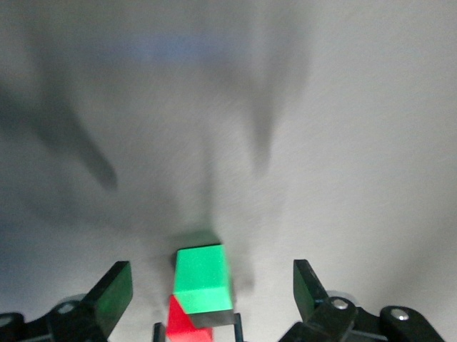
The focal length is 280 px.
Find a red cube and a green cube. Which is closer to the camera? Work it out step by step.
Red cube: pixel (187, 324), depth ≈ 22.6 cm
Green cube: pixel (203, 278), depth ≈ 18.8 cm
Depths: 18.8 < 22.6
Closer to the camera: green cube
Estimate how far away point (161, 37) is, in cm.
12.1
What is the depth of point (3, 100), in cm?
13.2
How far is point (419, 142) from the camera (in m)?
0.168
